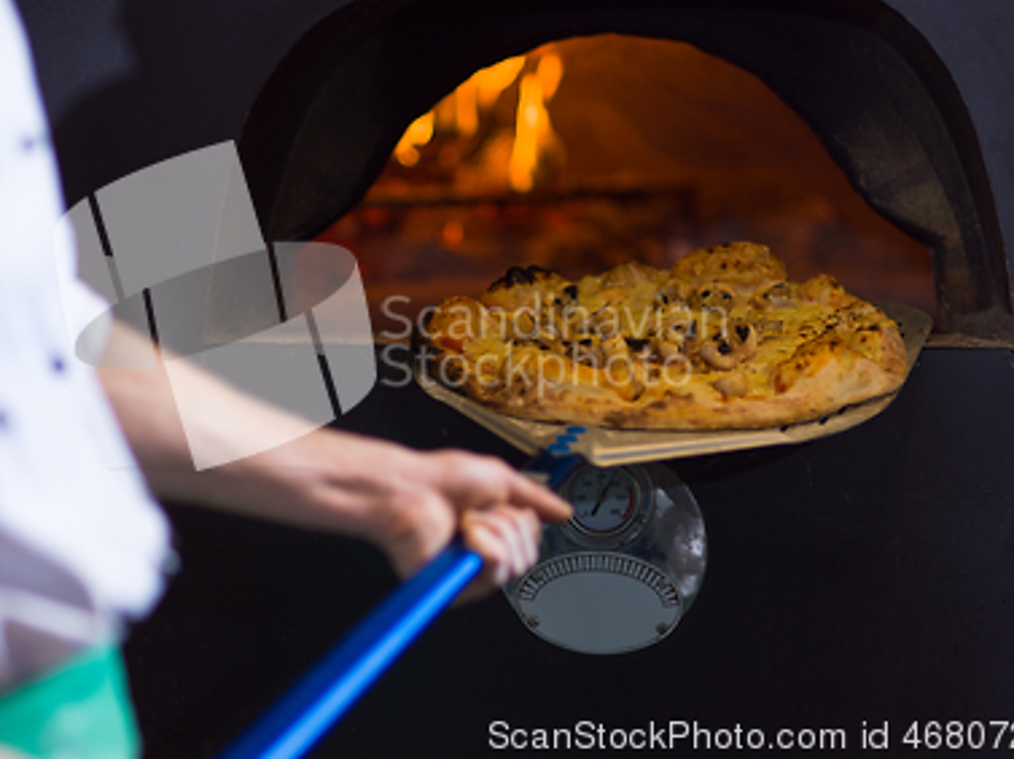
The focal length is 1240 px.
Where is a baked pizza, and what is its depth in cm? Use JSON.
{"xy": [665, 345], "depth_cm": 79.9}
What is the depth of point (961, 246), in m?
0.86
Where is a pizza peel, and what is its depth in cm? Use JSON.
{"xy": [679, 440], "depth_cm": 71.5}
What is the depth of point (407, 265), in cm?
113.0
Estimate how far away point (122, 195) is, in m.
0.85
